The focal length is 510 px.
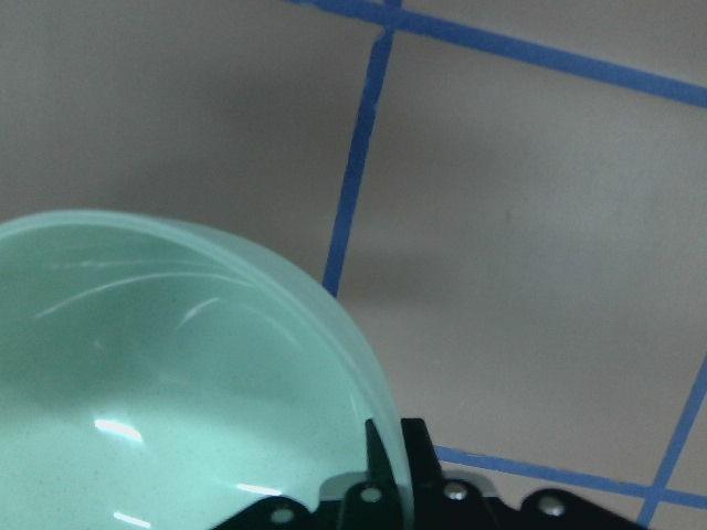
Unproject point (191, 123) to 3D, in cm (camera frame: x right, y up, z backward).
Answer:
(-8.7, 7.6, -27.1)

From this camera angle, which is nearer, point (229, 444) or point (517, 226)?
point (229, 444)

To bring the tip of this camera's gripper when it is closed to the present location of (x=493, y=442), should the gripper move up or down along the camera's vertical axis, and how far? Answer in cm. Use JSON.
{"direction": "down", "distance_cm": 5.2}

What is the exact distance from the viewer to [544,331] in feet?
0.989

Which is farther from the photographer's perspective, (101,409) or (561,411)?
(561,411)

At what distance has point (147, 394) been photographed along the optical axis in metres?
0.178

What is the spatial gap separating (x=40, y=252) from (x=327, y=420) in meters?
0.104

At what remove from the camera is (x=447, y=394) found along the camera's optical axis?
0.311 metres

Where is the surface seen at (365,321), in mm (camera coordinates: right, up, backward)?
(5, -32, -299)

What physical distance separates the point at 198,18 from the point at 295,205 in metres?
0.106

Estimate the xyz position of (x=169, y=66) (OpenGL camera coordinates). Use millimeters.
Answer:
(-96, 103, -264)

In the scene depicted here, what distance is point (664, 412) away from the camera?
31.4 centimetres

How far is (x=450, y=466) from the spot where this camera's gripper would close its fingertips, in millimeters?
182

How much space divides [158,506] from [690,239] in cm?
29.7

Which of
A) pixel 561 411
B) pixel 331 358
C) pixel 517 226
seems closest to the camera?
pixel 331 358

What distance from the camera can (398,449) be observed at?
0.136 meters

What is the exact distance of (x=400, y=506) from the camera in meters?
0.110

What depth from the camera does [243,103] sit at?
269 millimetres

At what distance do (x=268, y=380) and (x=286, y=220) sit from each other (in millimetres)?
127

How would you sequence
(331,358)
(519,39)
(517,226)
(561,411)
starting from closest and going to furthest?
1. (331,358)
2. (519,39)
3. (517,226)
4. (561,411)

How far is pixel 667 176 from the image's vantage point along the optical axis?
0.280m

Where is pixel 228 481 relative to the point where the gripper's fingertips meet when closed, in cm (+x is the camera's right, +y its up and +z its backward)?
(-5.7, -1.7, -1.7)

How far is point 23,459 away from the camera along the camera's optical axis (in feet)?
0.535

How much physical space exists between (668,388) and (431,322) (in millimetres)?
152

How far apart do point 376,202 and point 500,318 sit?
0.100 m

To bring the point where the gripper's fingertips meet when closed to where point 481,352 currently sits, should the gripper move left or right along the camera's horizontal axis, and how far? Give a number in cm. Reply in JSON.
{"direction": "right", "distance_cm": 6.2}

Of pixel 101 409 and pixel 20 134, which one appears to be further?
pixel 20 134
